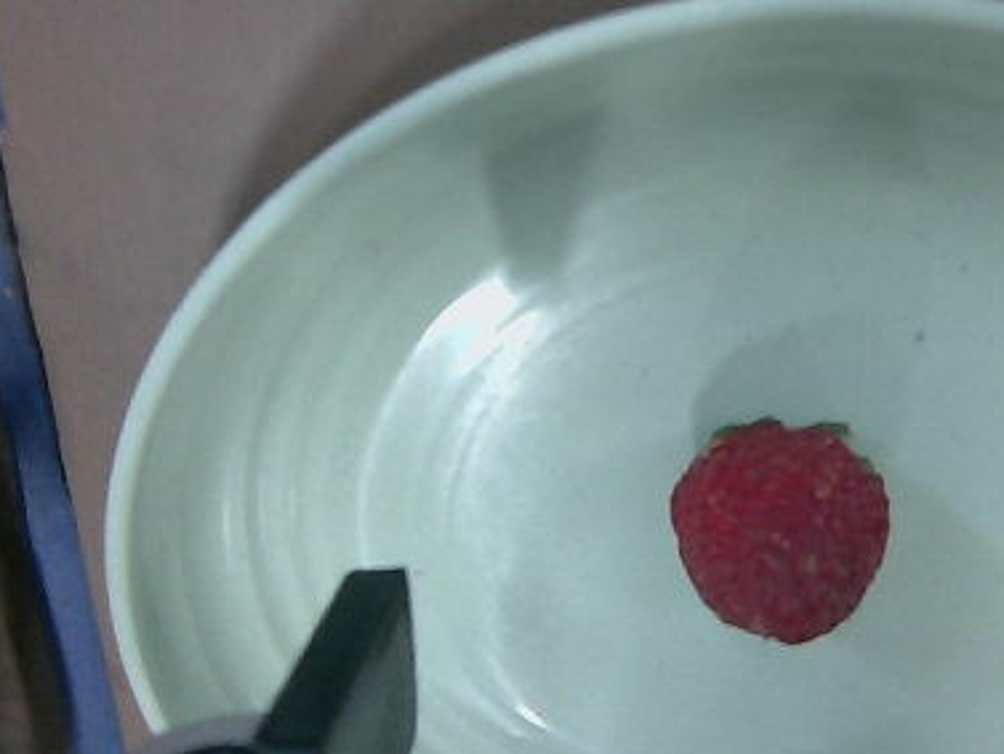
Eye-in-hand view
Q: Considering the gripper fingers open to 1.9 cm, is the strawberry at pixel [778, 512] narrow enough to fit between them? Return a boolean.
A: false
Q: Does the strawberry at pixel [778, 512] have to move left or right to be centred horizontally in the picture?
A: left
